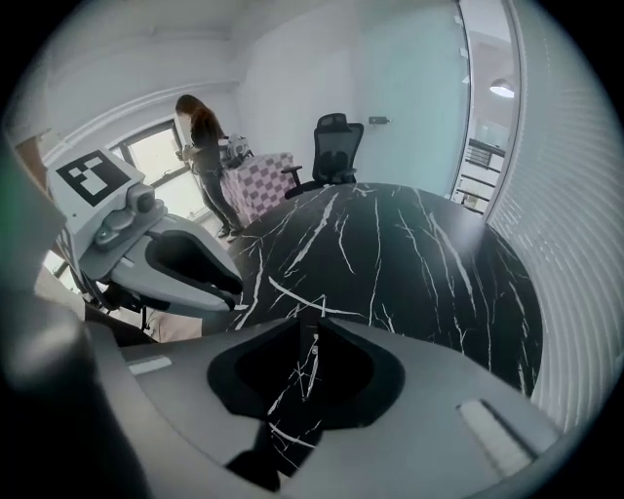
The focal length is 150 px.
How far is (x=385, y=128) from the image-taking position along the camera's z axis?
113.0 centimetres

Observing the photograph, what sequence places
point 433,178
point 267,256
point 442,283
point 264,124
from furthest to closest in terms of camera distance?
point 264,124 → point 433,178 → point 267,256 → point 442,283

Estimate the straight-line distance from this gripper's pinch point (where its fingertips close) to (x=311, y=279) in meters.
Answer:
0.163

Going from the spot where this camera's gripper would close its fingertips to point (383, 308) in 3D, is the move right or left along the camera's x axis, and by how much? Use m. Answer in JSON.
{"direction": "right", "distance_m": 0.119}

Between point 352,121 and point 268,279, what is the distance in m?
1.770

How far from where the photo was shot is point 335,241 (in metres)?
0.337

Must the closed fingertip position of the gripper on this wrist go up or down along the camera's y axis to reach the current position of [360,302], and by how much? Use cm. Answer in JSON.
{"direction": "down", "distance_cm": 3.7}

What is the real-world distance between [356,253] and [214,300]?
263 millimetres

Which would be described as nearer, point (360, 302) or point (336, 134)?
point (360, 302)

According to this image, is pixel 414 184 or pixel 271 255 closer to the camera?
pixel 271 255

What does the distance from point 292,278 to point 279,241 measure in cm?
12.7

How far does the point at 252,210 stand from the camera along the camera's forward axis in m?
1.308

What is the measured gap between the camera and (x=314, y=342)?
18.5cm

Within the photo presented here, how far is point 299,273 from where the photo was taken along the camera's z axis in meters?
0.282

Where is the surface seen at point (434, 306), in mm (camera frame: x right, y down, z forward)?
(198, 98, 187)

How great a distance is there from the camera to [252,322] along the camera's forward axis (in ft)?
0.715

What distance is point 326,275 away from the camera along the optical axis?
27.0 centimetres

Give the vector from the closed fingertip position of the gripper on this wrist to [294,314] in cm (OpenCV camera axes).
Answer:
(-2.0, 5.6, 11.4)

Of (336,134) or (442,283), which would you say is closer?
(442,283)

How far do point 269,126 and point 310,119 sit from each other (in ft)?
2.430

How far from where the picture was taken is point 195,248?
12.8 centimetres

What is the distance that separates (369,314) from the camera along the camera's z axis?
203 mm

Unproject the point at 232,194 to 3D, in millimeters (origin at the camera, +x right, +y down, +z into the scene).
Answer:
(-779, -511, 1296)

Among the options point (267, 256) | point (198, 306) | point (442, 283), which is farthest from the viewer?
point (267, 256)

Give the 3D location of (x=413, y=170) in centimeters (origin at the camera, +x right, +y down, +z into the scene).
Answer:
(105.2, -78.8, 123.5)

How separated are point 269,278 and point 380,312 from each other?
210mm

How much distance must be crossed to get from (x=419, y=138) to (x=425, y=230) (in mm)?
1415
